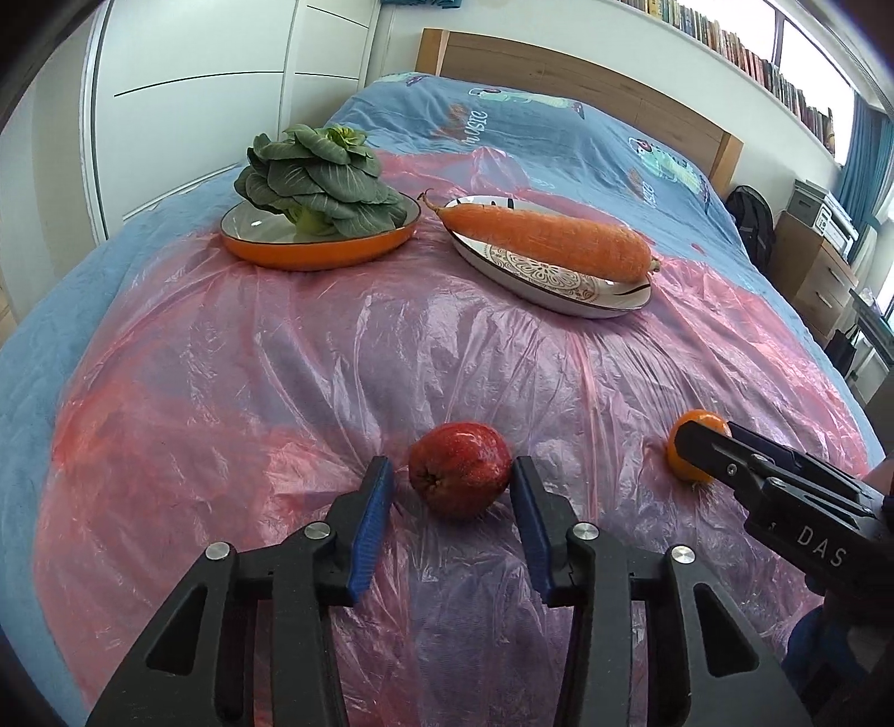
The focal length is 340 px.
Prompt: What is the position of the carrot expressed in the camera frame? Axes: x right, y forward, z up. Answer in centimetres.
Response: (12.2, 23.7, 9.9)

